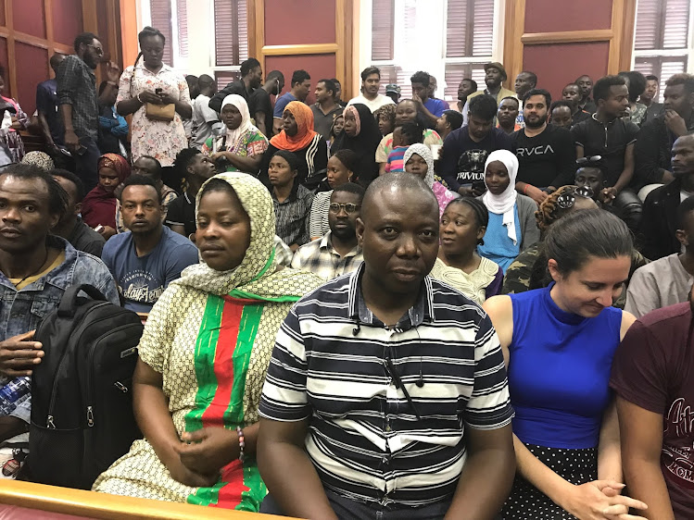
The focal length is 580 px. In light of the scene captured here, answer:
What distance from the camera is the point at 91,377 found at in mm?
1601

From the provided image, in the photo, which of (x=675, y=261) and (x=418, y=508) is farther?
(x=675, y=261)

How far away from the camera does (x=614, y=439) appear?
1.53m

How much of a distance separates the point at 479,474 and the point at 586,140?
3872 mm

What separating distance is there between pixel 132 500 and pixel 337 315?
54 cm

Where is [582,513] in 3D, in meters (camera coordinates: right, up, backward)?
(0.56, -0.60, -1.39)

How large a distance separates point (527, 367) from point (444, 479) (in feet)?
1.39

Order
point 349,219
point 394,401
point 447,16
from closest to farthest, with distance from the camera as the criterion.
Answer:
point 394,401
point 349,219
point 447,16

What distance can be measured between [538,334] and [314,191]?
3157 mm

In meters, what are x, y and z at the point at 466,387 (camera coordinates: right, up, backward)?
(0.26, -0.28, -1.26)

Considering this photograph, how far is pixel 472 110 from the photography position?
4.39 metres

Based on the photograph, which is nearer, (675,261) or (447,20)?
(675,261)

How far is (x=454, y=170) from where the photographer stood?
456 centimetres

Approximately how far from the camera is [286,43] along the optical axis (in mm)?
8313

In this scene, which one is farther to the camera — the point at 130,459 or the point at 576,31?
the point at 576,31

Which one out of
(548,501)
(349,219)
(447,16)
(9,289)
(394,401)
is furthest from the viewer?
(447,16)

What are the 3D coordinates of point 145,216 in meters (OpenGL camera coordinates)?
(-0.93, 0.20, -2.69)

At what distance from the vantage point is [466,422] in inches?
51.7

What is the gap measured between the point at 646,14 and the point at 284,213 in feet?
21.0

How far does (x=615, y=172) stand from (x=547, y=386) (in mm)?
3385

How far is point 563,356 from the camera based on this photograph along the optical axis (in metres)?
1.55

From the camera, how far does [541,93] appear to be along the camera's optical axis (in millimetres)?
4417

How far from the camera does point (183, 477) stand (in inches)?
61.2
